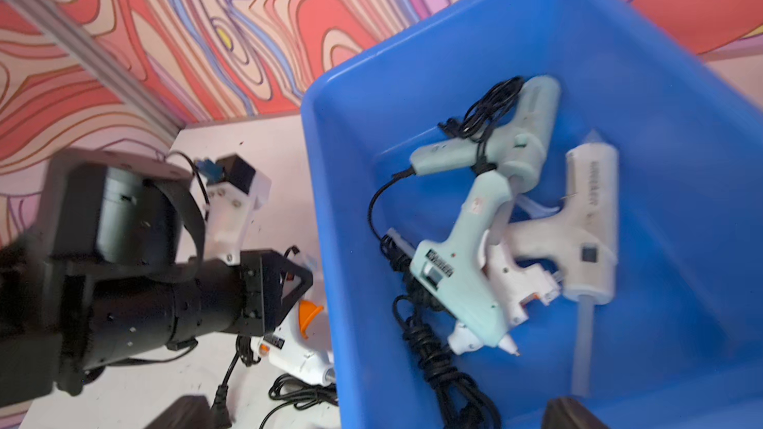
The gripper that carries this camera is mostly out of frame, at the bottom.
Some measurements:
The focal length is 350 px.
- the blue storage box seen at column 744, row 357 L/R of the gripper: right
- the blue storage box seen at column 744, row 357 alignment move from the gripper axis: right: 26.7 cm; down: 11.1 cm
